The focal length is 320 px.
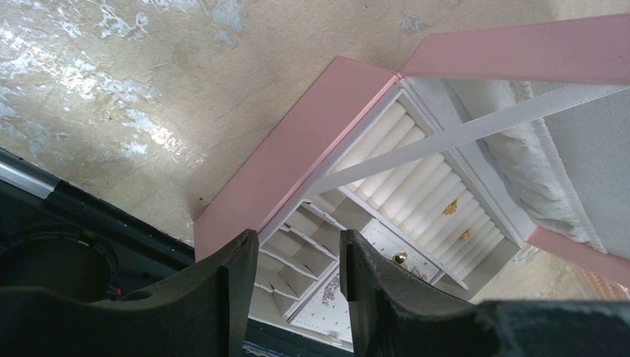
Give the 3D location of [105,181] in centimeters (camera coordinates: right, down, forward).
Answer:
(-14.5, 0.0, 21.4)

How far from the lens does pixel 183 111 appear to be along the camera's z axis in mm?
211

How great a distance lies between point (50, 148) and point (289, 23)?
16.8 cm

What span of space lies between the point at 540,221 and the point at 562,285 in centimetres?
44.3

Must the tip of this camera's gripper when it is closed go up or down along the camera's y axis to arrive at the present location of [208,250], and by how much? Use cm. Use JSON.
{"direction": "down", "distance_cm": 2.1}

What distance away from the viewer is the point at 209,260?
10.0cm

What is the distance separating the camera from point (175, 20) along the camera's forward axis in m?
0.187

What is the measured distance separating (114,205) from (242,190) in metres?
0.092

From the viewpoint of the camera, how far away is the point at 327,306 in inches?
9.23

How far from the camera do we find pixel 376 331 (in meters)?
0.074

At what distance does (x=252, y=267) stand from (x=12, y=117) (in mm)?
171

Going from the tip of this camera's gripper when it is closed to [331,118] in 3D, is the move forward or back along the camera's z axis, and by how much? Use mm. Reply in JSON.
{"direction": "forward", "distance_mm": 40}

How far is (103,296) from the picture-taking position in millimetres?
204

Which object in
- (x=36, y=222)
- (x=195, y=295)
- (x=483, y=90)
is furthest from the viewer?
(x=36, y=222)

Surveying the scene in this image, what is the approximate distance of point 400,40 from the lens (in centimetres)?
24.5

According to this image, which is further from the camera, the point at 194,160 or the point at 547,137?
the point at 194,160

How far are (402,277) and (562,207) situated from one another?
0.189 metres

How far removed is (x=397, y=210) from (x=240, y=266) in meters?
0.149

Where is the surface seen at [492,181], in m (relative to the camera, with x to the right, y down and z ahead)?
(0.130, 0.000, 0.238)

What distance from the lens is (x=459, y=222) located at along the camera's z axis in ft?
0.870

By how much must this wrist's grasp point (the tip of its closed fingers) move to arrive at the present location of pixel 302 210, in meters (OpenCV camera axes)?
(-0.004, -0.005, 0.081)

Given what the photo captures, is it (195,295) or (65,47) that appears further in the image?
(65,47)

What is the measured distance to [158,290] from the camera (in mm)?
75

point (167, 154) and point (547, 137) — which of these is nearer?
point (547, 137)

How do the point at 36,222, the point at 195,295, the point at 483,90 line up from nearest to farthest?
the point at 195,295 < the point at 483,90 < the point at 36,222

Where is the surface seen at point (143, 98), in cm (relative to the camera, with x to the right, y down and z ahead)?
(-11.1, -5.2, 19.9)

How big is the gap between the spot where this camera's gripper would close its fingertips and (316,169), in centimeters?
4.2
